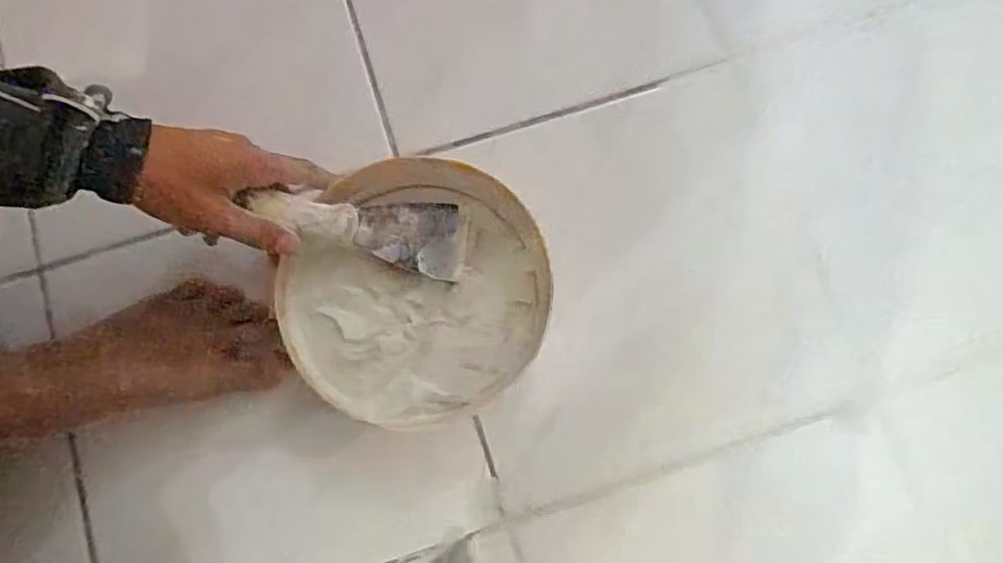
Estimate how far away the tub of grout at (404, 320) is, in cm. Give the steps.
Edge pixels: (273, 290), (553, 290)
Physical size ≈ 21.6 cm
Apparent size = 553 − 273 = 280 px
Focal length ≈ 620 px
Distance from the camera = focal length × physical size ÷ apparent size = 620 × 21.6 ÷ 280 = 47.8 cm
